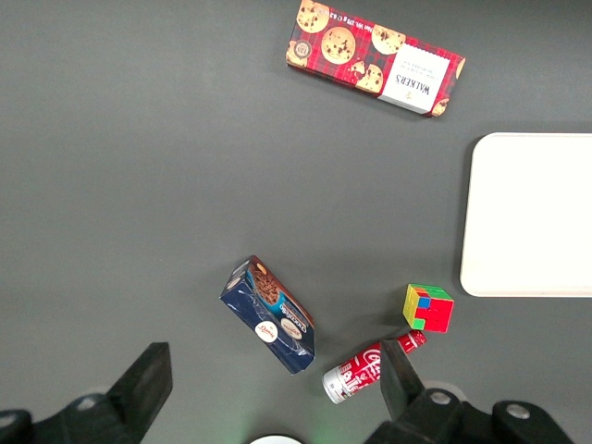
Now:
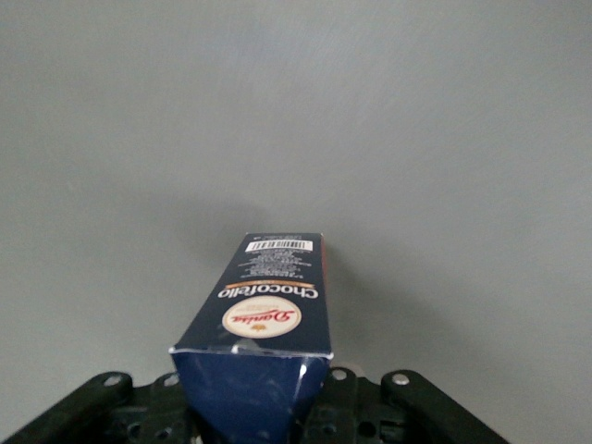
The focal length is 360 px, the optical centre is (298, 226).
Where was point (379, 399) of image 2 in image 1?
on the gripper
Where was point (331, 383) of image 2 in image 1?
on the gripper
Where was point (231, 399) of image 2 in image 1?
moved
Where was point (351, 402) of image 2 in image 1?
on the gripper
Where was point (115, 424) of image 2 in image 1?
on the gripper
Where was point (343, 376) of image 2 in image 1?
on the gripper
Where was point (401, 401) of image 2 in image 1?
on the gripper
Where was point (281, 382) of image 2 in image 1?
moved
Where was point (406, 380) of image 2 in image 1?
on the gripper
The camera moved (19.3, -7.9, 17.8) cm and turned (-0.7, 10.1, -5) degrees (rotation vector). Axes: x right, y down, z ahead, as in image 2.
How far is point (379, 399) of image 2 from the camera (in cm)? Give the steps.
Same point in image 1: it moves with the camera, so can't triangulate
Depth ~ 10.9 cm
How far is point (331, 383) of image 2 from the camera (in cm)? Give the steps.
Same point in image 1: it moves with the camera, so can't triangulate
Depth ~ 11.0 cm
